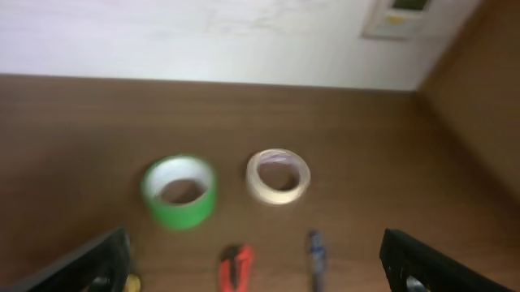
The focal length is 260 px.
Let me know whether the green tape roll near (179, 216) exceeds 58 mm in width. Yes
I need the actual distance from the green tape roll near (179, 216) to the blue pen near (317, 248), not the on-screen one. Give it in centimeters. 18.8 cm
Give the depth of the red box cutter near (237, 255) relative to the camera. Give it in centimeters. 33.0 cm
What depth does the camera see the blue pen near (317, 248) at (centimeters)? 35.7 cm
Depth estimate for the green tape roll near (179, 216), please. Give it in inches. 13.0 in
